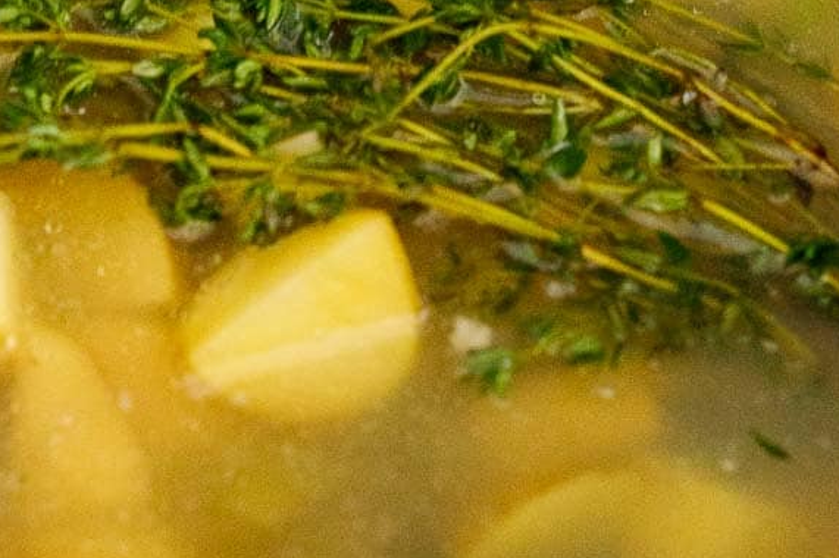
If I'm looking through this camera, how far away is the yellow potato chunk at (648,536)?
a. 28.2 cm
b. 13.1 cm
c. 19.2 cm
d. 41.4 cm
d

